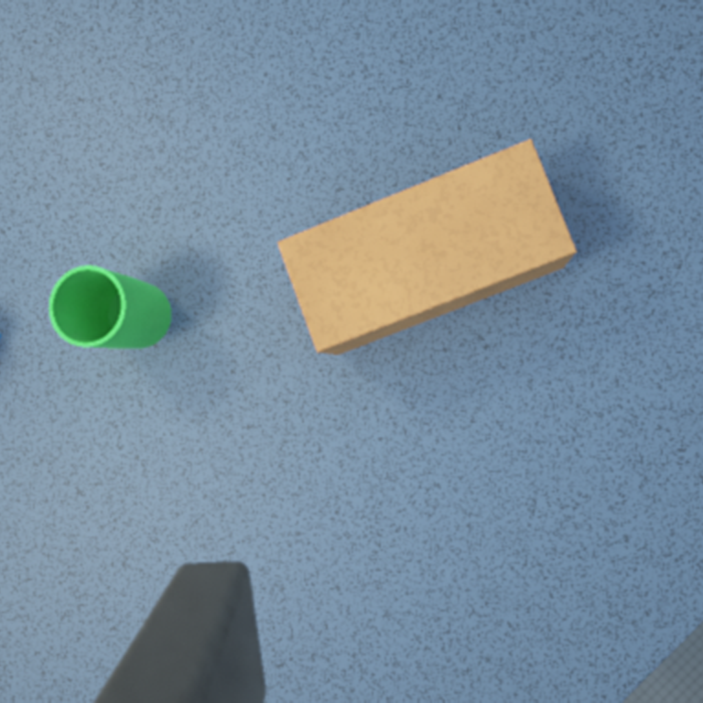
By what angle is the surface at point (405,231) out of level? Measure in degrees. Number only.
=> 0
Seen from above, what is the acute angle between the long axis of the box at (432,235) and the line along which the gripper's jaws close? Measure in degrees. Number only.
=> 18
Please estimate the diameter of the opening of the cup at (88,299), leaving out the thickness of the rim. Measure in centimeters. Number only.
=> 4.4
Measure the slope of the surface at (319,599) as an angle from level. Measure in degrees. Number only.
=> 0
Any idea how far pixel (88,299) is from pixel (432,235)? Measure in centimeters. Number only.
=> 23.2
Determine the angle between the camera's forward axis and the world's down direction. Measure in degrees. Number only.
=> 12
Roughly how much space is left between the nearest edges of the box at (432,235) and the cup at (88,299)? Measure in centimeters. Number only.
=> 9.7
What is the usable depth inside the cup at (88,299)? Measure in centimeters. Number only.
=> 5.5
